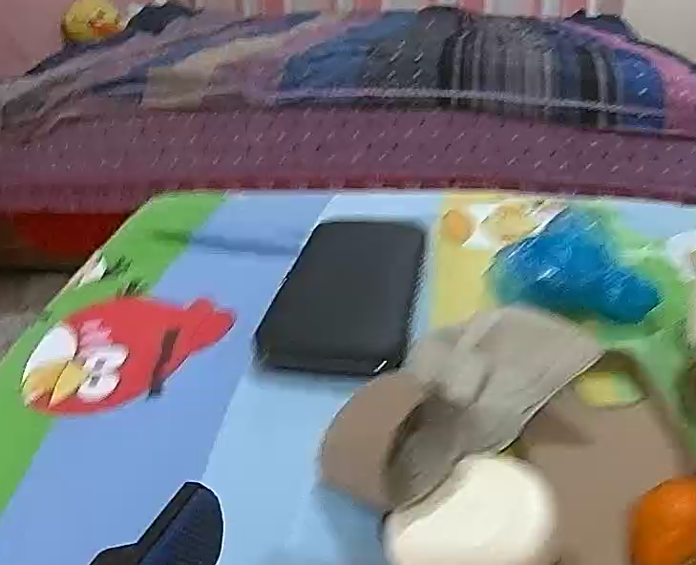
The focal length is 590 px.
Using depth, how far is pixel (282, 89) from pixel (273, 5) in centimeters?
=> 212 cm
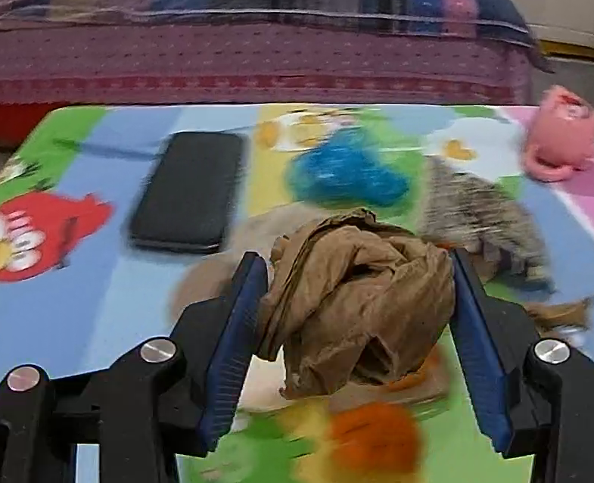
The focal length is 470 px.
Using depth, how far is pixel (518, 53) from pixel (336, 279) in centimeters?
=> 117 cm
